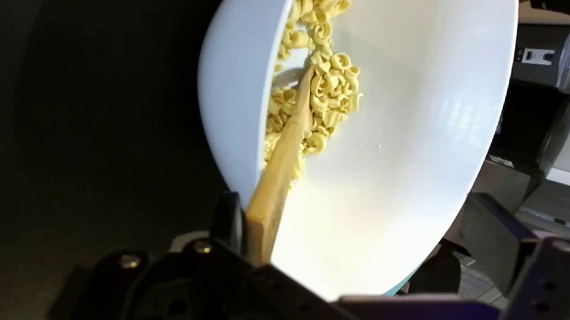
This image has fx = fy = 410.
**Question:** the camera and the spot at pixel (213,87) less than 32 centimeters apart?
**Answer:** Yes

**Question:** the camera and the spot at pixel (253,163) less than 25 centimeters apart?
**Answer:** Yes

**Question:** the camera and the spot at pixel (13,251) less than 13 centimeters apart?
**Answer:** No

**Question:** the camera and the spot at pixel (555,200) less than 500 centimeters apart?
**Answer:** Yes

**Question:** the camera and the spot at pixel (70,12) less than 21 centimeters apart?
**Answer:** No

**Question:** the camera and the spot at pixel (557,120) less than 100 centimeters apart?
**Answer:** No

